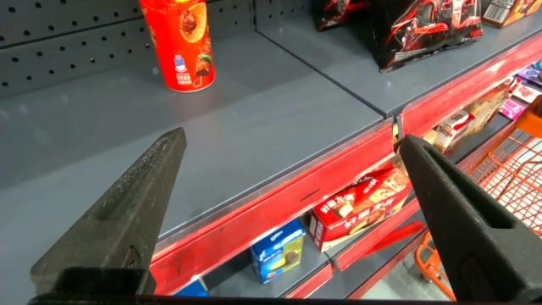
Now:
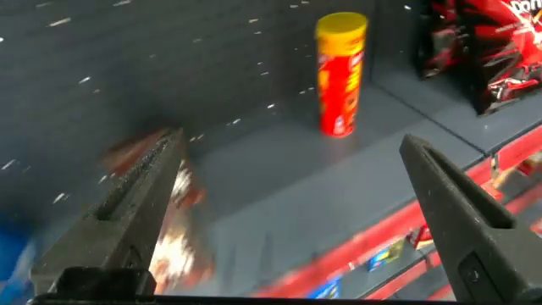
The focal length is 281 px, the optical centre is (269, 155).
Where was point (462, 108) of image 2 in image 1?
[363, 62]
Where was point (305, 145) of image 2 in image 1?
[130, 101]
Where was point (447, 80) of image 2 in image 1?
[348, 31]
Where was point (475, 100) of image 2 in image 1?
[377, 52]
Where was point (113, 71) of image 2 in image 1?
out of view
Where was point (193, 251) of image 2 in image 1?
out of view
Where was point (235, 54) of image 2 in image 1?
out of view
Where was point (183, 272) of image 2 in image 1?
out of view
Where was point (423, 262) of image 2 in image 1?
[329, 266]
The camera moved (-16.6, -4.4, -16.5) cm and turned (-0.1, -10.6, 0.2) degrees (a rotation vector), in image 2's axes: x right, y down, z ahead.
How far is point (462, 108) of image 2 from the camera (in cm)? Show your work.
Same point in image 1: (363, 62)
Lens distortion: small
Without the rotation = (363, 62) rotated by (0.1, 10.6, -0.2) degrees = (425, 53)
Shift in y = 53 - 108 = -55 px
Pixels from centre = 53 - 155 = -102 px
Depth = (focal length × move down - pixels from centre × move ahead) / shift = (281 × (-4.4) - (-102) × (-16.5)) / (-55) = (-1236.4 - 1683) / (-55) = -2919.4 / (-55) = 53.1 cm
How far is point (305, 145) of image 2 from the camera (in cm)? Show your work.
Same point in image 1: (130, 101)
Lens distortion: small
Without the rotation = (130, 101) rotated by (0.1, 10.6, -0.2) degrees = (190, 105)
Shift in x = 190 - 305 = -115 px
Pixels from centre = 190 - 269 = -79 px
Depth = (focal length × move right - pixels from centre × move ahead) / shift = (281 × (-16.6) - (-79) × (-16.5)) / (-115) = (-4664.6 - 1303.5) / (-115) = -5968.1 / (-115) = 51.9 cm
